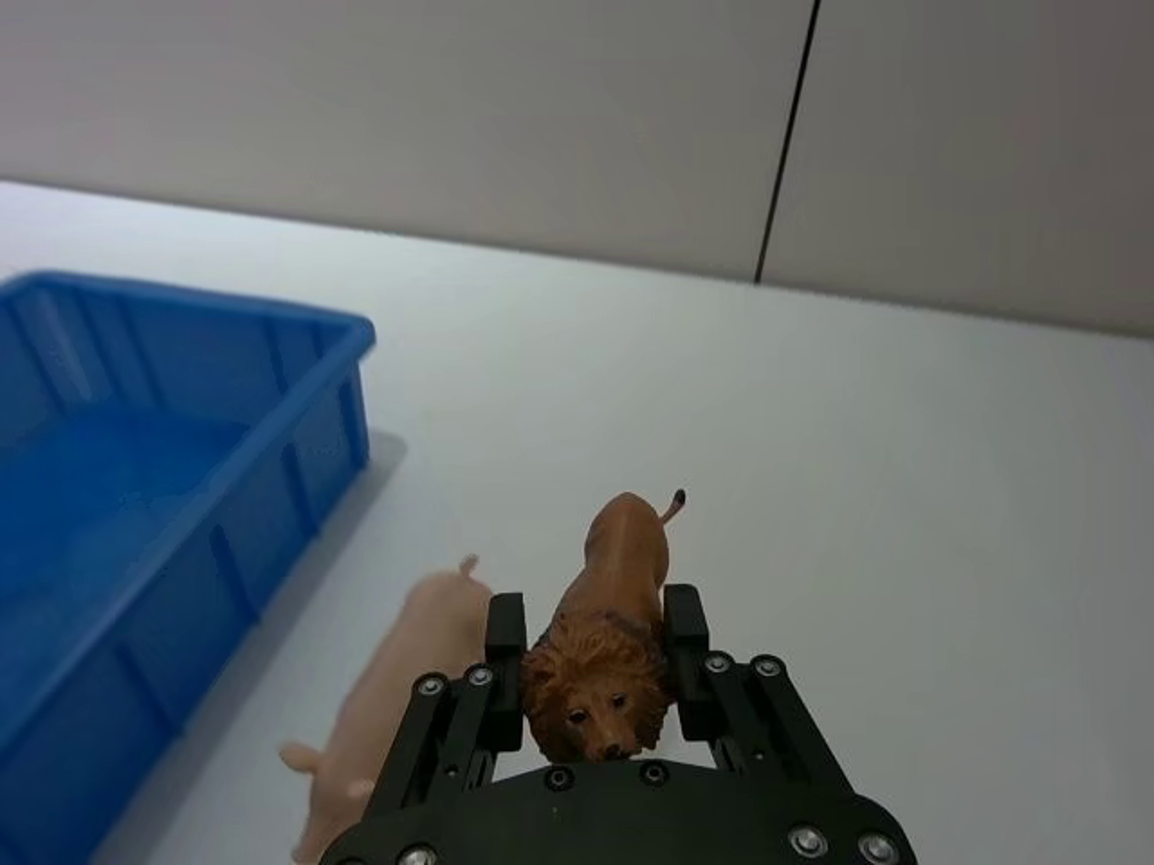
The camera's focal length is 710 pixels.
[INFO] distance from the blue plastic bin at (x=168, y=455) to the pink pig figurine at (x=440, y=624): 205 mm
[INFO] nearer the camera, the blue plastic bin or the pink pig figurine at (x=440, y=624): The pink pig figurine
